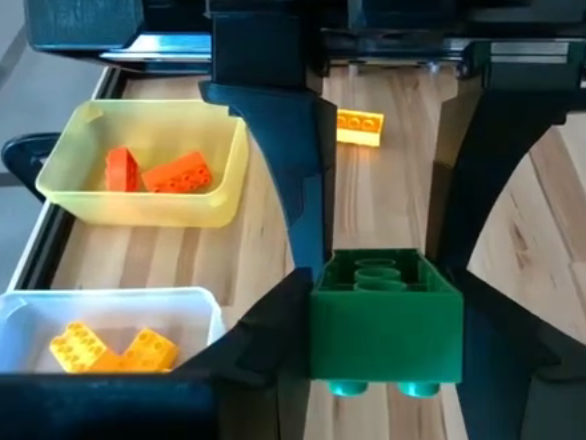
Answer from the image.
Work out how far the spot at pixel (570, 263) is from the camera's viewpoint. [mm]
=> 377
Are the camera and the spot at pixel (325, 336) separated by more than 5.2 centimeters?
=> yes
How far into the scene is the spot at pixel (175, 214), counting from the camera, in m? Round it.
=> 0.44
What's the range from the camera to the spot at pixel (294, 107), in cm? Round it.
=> 13
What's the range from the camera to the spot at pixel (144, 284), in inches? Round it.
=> 17
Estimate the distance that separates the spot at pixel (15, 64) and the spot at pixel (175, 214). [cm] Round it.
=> 230
